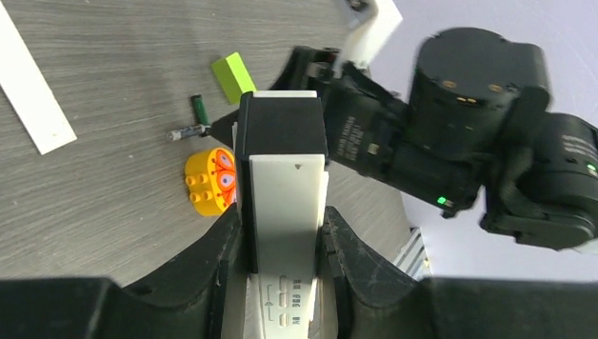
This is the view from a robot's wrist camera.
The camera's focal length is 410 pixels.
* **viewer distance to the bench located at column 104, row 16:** 34.2 cm
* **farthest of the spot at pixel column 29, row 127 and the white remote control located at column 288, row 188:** The spot at pixel column 29, row 127
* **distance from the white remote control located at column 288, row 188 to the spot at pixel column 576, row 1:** 75.5 cm
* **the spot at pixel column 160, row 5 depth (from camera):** 39.6 cm
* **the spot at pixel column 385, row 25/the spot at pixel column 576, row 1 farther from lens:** The spot at pixel column 576, row 1
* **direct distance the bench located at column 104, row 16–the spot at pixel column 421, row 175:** 29.0 cm
